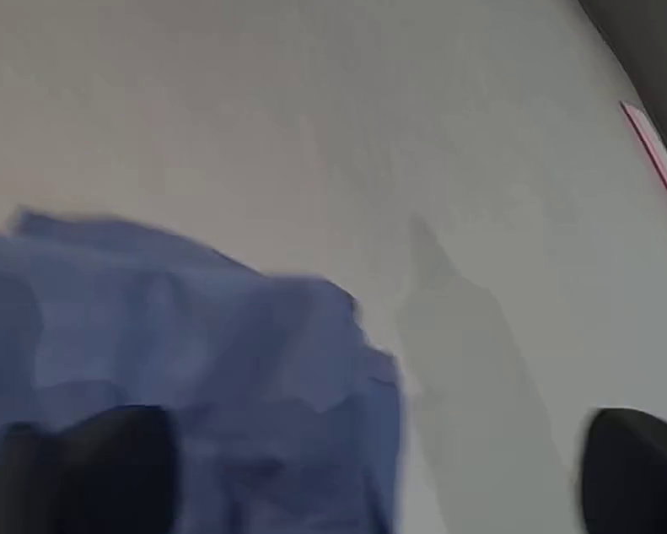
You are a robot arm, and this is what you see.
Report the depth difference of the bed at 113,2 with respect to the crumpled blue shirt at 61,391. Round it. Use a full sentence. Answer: The extra depth of the bed at 113,2 over the crumpled blue shirt at 61,391 is 8 centimetres.
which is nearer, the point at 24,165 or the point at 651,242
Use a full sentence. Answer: Comparing how far the point at 24,165 and the point at 651,242 are from the camera, the nearer is the point at 24,165.
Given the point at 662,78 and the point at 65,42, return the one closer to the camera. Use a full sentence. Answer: Of the point at 65,42 and the point at 662,78, the one nearer the lens is the point at 65,42.
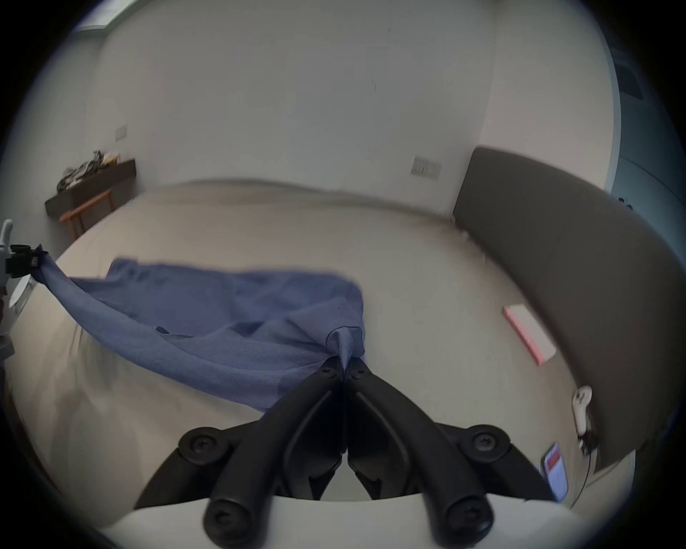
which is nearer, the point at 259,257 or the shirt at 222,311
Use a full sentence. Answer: Comparing how far the point at 259,257 and the shirt at 222,311 are from the camera, the nearer is the shirt at 222,311.
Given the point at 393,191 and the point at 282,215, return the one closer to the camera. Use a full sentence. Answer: Of the point at 282,215 and the point at 393,191, the one nearer the lens is the point at 282,215.
